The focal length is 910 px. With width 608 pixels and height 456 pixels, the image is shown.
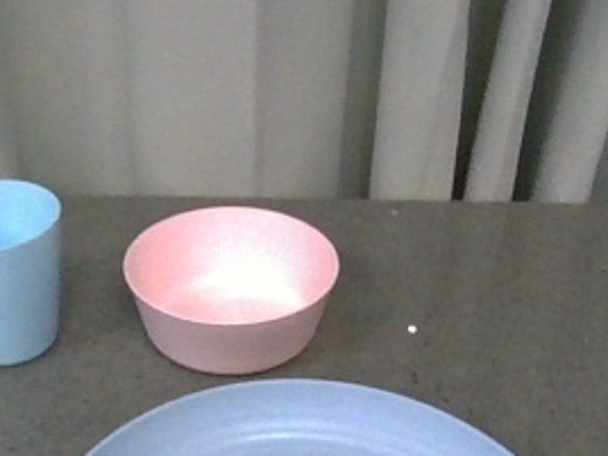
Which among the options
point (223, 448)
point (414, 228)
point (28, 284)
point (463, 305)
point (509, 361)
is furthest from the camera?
point (414, 228)

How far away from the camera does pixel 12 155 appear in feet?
2.155

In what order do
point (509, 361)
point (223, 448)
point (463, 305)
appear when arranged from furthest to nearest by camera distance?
1. point (463, 305)
2. point (509, 361)
3. point (223, 448)

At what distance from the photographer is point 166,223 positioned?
1.783ft

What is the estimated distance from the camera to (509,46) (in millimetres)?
632

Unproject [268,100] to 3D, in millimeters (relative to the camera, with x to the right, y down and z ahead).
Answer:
(-26, -87, 644)

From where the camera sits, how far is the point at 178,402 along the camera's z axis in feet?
1.386

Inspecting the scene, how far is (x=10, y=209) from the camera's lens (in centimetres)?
49.9

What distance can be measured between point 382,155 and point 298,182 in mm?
65

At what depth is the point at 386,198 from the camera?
698mm

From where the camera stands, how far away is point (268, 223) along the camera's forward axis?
554 mm

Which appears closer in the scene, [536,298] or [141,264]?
[141,264]

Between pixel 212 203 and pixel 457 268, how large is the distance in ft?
0.614

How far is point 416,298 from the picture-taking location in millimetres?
576

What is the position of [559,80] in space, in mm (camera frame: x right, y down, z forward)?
(173, -99, 658)

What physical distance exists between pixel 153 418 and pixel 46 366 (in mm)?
110

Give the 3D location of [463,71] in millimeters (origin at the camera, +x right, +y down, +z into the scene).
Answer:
(106, -103, 639)

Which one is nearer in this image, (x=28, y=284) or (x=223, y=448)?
(x=223, y=448)

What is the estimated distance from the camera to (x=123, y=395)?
1.555ft

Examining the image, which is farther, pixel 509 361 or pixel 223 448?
pixel 509 361

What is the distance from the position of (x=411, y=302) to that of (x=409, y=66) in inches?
6.55

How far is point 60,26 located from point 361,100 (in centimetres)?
22.6

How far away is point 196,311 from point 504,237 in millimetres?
237
